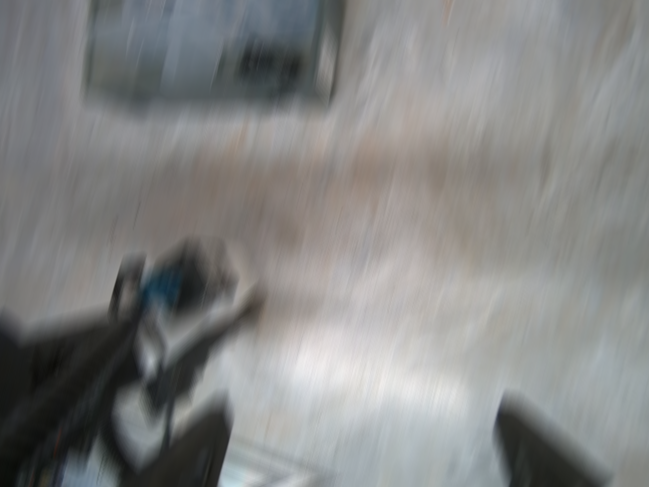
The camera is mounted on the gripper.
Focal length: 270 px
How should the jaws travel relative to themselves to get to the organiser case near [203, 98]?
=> Left: 6.1 in / up: 4.0 in / forward: 10.0 in
